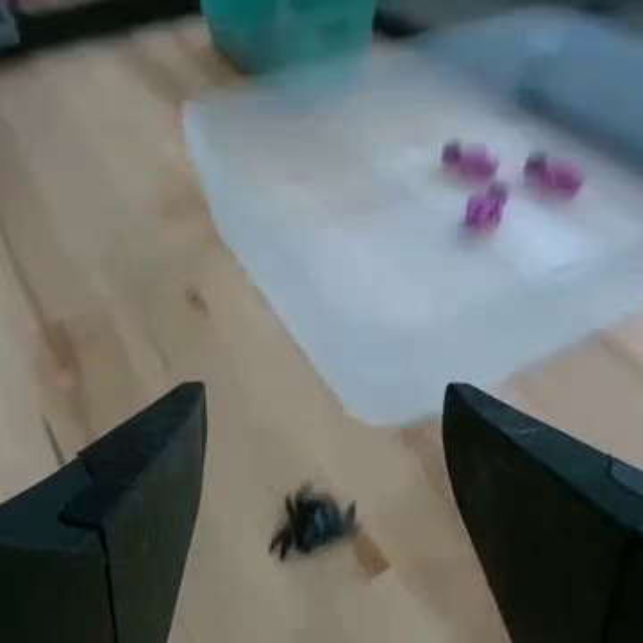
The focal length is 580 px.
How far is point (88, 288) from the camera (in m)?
0.297
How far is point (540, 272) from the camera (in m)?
0.291
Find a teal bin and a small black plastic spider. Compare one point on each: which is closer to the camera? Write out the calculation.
Teal bin: pixel (272, 34), depth ~ 40.5 cm
Small black plastic spider: pixel (318, 524), depth ~ 20.3 cm
Comparison: 20.3 < 40.5
Closer: small black plastic spider
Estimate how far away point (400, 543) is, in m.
0.199
